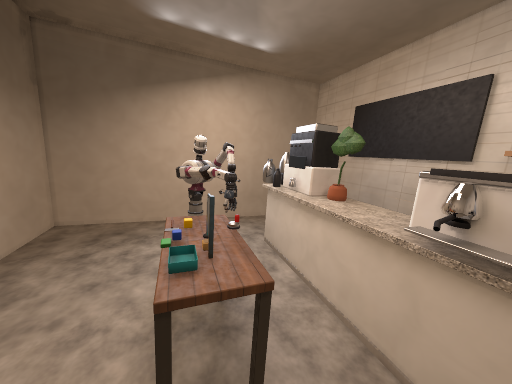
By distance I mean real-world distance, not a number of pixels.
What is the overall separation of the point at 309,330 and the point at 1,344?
2233mm

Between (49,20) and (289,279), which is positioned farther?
(49,20)

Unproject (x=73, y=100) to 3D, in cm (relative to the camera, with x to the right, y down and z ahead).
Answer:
(-288.9, -144.8, 318.7)

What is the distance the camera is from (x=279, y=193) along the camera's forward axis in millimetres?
2776

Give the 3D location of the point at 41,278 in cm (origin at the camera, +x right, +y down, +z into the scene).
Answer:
(-222.8, 89.9, 209.2)

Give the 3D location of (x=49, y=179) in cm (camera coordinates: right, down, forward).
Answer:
(-335.1, -20.3, 326.8)

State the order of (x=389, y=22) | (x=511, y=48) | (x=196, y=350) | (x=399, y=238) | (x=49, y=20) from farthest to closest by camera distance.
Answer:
(x=49, y=20) > (x=389, y=22) > (x=511, y=48) > (x=196, y=350) > (x=399, y=238)

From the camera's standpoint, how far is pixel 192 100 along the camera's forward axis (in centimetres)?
379.5

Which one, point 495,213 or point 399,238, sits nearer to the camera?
point 495,213

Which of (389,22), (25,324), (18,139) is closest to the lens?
(25,324)

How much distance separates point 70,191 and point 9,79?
1653 mm

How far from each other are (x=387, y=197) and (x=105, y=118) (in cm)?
480.3

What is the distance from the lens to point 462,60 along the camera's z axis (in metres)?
2.356

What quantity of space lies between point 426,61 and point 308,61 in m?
1.735

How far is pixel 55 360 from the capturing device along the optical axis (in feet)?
4.326

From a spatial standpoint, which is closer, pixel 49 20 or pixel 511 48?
pixel 511 48

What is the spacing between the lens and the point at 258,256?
2.850m

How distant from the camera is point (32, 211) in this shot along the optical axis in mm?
2895

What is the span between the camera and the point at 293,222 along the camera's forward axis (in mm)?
2576

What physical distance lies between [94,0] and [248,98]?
252.2 centimetres

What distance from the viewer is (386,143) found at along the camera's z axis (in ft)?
10.374

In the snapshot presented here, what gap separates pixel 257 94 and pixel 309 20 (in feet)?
5.881

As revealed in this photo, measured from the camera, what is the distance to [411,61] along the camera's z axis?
2867mm
